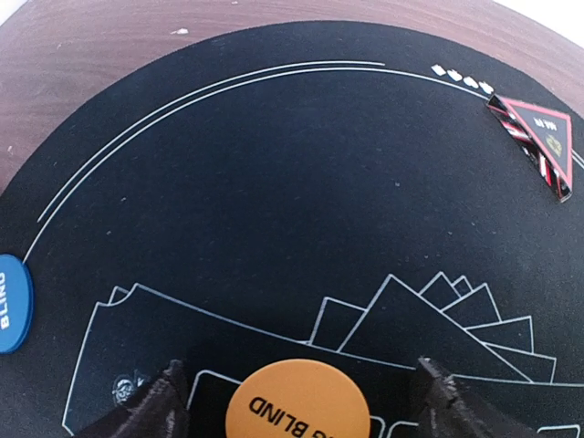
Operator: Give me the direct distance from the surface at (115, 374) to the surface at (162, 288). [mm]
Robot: That's roughly 40 mm.
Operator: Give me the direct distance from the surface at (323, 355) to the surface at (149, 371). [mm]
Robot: That's roughly 64 mm.
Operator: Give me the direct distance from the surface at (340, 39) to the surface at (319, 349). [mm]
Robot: That's roughly 167 mm.
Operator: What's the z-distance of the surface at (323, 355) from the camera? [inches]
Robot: Close to 3.9 in.
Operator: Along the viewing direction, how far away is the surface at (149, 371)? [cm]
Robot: Roughly 9.5 cm from the viewpoint.
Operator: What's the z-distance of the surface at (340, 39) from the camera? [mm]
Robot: Roughly 165 mm from the viewpoint.
